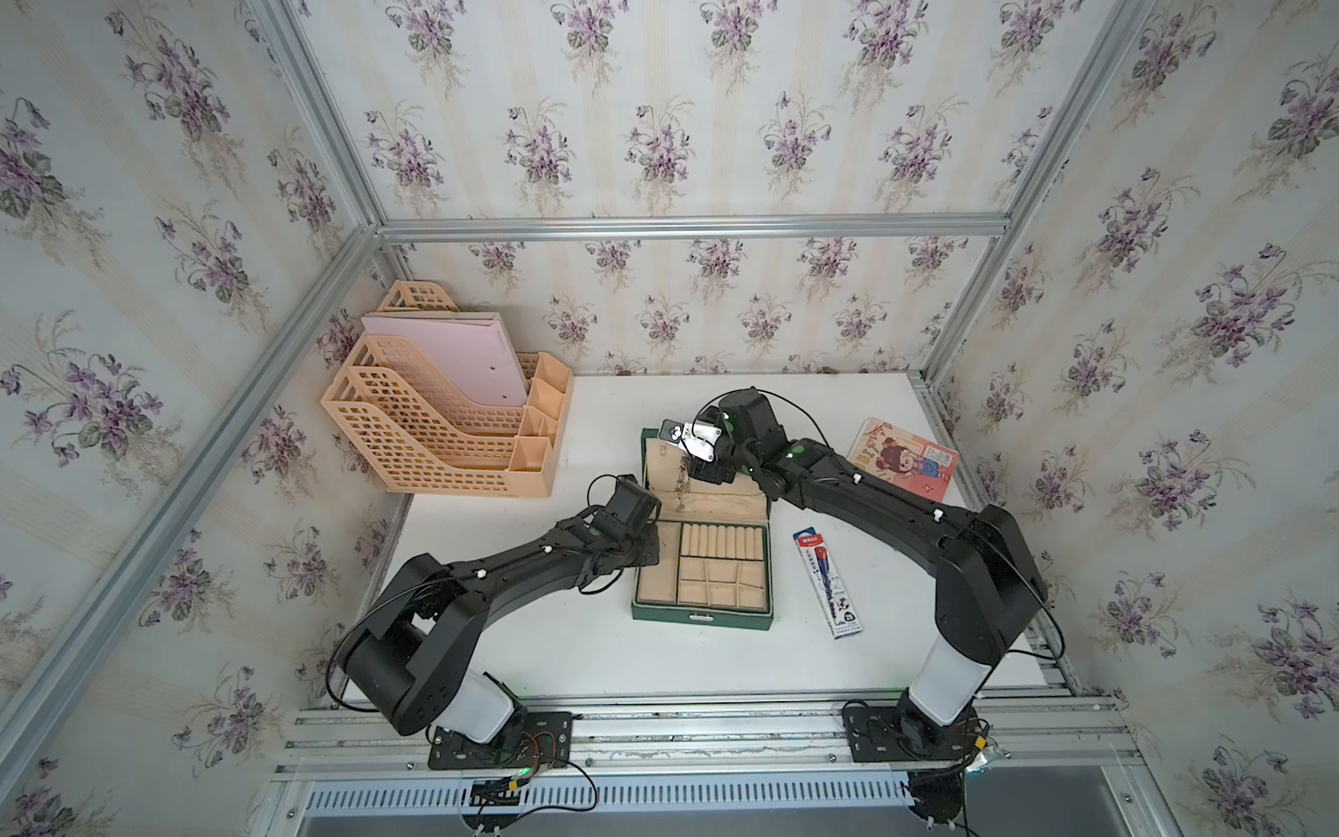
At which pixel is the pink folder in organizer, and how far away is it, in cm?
(480, 366), 97.0 cm
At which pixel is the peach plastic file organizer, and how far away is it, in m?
(395, 409), 0.959 m
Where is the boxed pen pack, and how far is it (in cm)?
(842, 620), 84.8 cm
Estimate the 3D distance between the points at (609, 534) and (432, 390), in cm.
55.1
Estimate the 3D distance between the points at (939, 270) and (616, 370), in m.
0.746
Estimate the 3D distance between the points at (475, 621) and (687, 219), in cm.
80.5
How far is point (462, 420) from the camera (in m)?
1.084
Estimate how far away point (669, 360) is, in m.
1.240
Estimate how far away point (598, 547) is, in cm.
63.1
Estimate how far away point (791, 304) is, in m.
1.145
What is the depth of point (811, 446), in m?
0.653
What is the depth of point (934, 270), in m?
1.072
